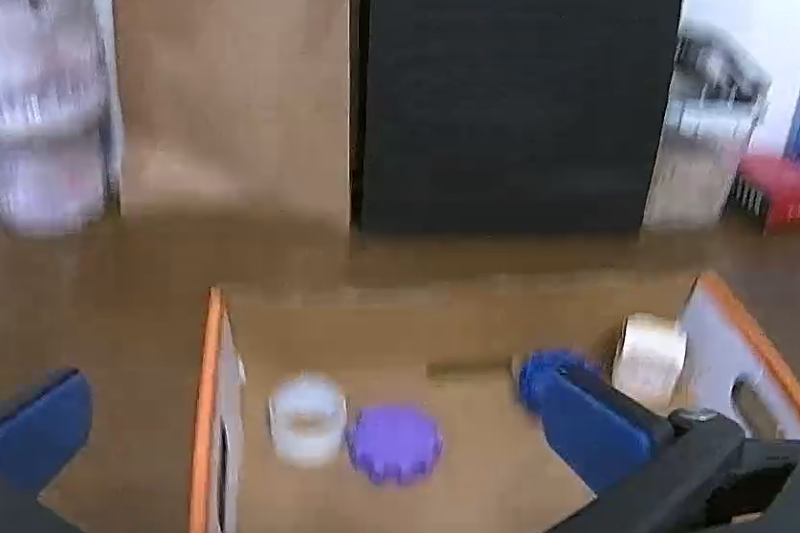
Question: Measuring x from the photo's centre, increasing to the right, is the open cardboard box located at [218, 401]'s horizontal error positive or negative?
Answer: Negative.

Question: To slide the open cardboard box located at [218, 401] away from the centre of the photo, which side of it should I push, left or right?
Answer: Right.

